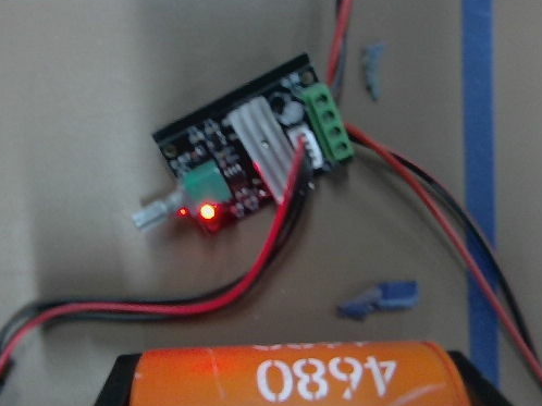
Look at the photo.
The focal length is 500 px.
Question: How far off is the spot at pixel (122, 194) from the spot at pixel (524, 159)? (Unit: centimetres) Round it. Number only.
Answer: 13

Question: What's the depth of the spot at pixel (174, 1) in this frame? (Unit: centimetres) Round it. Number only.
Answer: 14

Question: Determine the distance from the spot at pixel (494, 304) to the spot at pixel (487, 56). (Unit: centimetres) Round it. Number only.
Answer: 8

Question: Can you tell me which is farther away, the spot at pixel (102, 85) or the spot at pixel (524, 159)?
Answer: spot at pixel (524, 159)

